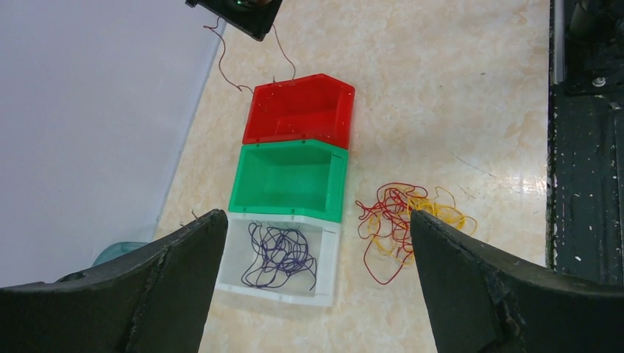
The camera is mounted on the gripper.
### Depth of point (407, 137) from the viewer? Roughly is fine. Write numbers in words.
Fifty-two centimetres

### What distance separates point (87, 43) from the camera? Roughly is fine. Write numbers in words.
Fifty-eight centimetres

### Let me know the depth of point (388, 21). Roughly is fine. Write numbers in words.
Sixty-one centimetres

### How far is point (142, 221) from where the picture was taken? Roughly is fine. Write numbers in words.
Seventy centimetres

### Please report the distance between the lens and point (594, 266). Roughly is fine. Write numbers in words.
Thirty-six centimetres

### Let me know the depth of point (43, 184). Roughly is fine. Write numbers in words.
Fifty-three centimetres

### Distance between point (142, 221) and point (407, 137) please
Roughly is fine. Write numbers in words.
Fifty-nine centimetres

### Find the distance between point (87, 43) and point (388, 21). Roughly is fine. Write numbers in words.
Fifty-seven centimetres

